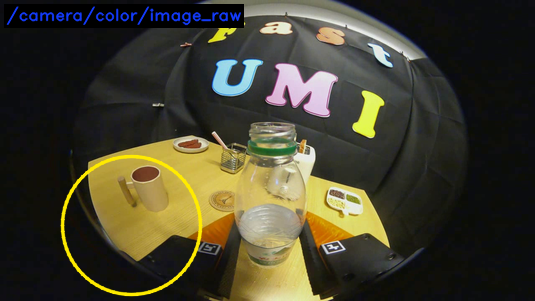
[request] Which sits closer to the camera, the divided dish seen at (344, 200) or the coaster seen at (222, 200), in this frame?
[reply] the coaster
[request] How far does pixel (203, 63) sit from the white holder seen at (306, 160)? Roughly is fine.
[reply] 107 cm
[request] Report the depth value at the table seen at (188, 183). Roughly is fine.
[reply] 36 cm
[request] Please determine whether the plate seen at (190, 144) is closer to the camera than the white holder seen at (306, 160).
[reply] no
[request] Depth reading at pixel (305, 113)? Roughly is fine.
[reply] 66 cm
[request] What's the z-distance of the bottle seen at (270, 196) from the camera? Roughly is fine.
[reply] 9 cm
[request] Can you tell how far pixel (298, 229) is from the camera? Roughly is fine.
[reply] 10 cm
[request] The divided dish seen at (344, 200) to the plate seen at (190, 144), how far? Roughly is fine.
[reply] 77 cm
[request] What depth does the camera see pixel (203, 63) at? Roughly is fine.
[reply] 70 cm
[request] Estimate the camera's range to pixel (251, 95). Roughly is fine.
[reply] 70 cm
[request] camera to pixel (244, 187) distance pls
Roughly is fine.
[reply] 10 cm
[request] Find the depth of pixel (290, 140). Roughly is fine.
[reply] 9 cm
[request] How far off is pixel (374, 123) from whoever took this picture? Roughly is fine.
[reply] 58 cm
